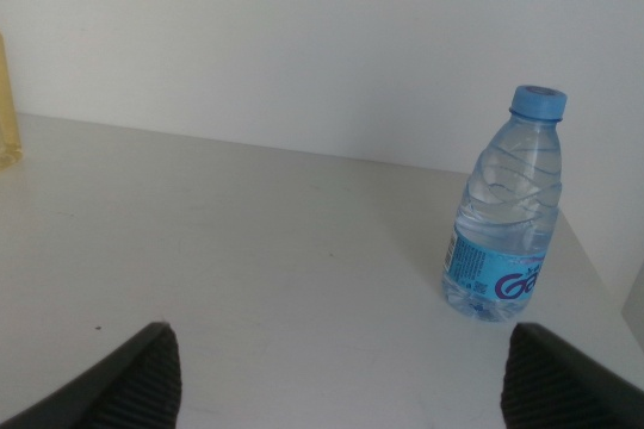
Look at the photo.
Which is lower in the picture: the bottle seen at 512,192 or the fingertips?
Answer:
The fingertips.
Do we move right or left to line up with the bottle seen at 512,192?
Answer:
Right.
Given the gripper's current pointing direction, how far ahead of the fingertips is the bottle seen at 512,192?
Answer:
230 millimetres.
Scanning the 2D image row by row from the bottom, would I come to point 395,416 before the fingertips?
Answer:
Yes.
